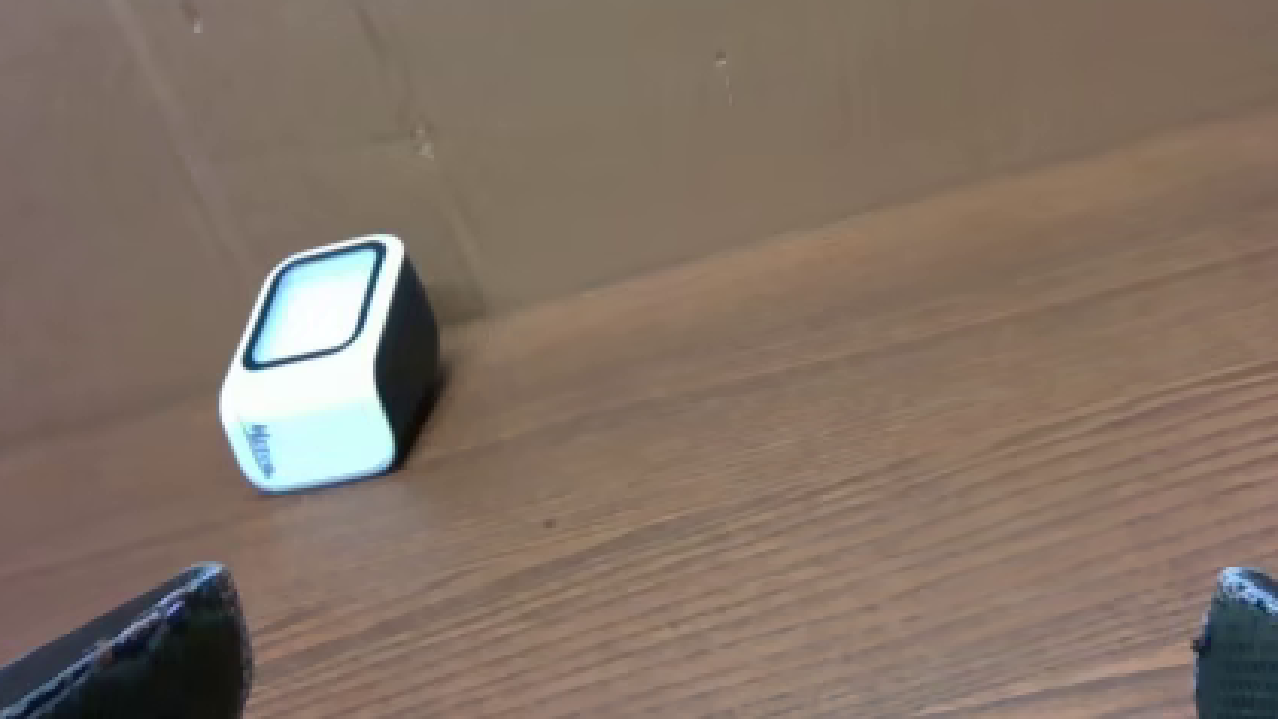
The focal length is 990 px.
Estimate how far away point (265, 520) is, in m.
0.502
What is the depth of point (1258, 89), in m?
0.612
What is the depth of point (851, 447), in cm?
42.1
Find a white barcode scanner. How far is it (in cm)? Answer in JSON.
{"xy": [332, 374], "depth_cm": 49.3}
